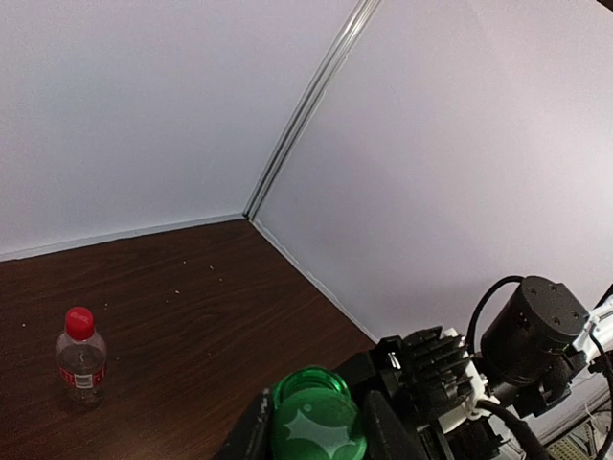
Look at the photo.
(1) Does the camera see the short bottle at (80,353) at a greater distance than the spot at (338,425)?
Solution: yes
(2) Taking the spot at (348,47) as the closer one, how much farther is the spot at (272,235)? Roughly is fine.
Solution: approximately 20 centimetres
(3) At what distance from the camera does the red label at (82,377) appear? Roughly is fine.
Solution: approximately 26 centimetres
(4) How far from the camera would you say the spot at (301,130) is? Roughly is fine.
Solution: approximately 81 centimetres
(5) distance from the short bottle at (80,353) to the red label at (82,377)? Roughly is fine.
Solution: approximately 3 centimetres
(6) Between the spot at (537,375) and the spot at (570,247), what's closest to the camera?
Solution: the spot at (537,375)
